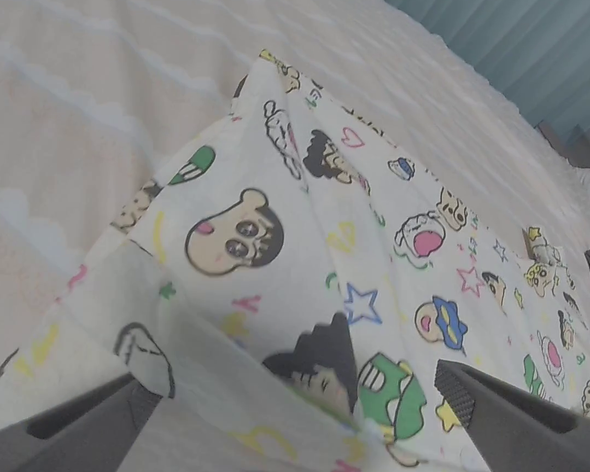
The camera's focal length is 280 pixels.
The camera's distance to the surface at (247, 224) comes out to 13.6 centimetres.
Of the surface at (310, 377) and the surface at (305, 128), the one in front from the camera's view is the surface at (310, 377).
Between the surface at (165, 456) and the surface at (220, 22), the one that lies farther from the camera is the surface at (220, 22).
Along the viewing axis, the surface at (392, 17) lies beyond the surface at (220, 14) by 38.4 centimetres.
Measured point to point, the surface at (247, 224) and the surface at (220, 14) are 27.5 centimetres apart.
